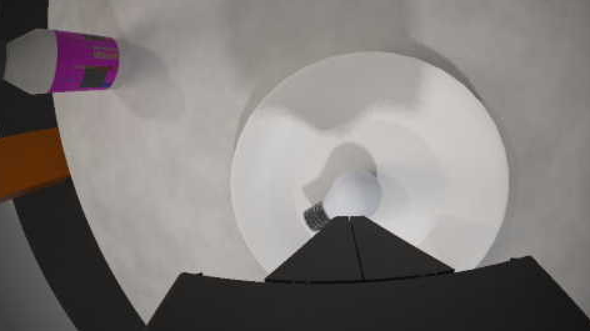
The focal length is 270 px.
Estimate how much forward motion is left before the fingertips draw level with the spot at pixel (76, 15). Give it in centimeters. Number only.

13.7

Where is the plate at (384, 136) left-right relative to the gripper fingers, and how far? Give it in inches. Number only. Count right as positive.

1.1

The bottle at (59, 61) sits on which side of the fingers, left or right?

left

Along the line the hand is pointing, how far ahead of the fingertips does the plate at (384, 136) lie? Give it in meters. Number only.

0.061

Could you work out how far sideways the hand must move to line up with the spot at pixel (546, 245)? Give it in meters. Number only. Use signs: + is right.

0.183

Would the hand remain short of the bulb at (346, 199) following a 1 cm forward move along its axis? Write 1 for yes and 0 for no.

1

